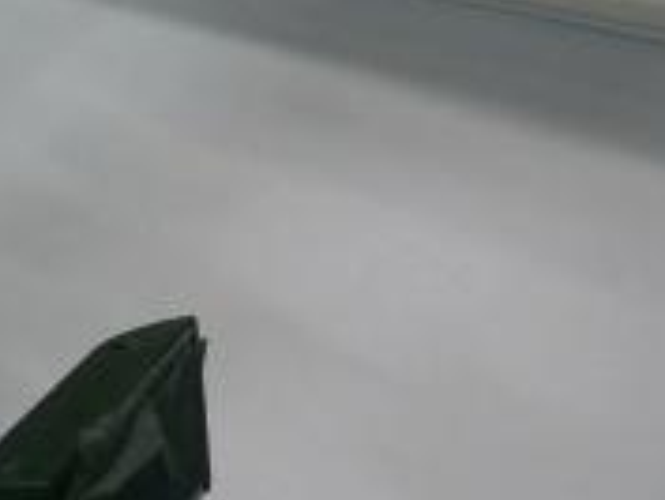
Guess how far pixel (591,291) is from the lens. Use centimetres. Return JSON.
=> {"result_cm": 21.5}
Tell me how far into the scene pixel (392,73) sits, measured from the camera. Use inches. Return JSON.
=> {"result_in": 12.1}
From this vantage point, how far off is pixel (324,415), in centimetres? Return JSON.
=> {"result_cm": 22.3}
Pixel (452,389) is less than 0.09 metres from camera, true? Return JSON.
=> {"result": false}
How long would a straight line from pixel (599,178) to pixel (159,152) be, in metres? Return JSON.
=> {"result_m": 0.171}
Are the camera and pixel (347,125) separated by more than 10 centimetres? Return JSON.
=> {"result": true}
